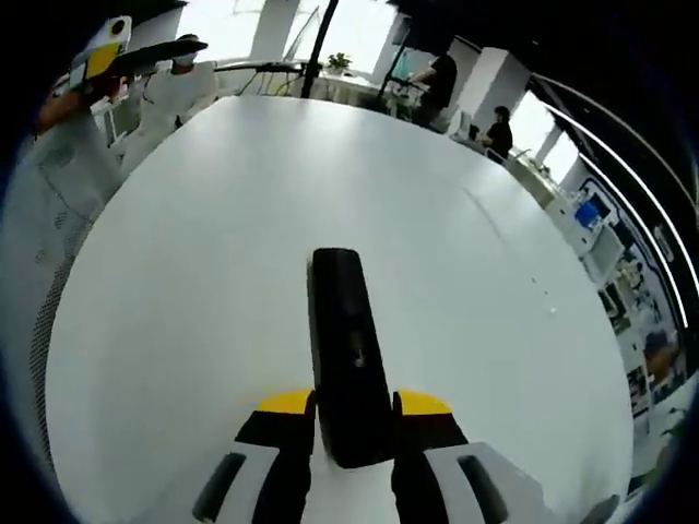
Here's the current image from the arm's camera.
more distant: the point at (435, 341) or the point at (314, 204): point at (314, 204)
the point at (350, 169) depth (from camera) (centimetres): 29
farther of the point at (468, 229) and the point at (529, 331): point at (468, 229)
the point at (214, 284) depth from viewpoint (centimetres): 15
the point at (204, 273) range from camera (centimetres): 15
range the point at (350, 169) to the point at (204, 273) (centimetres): 23
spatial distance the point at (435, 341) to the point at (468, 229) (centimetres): 20
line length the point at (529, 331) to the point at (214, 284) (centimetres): 33
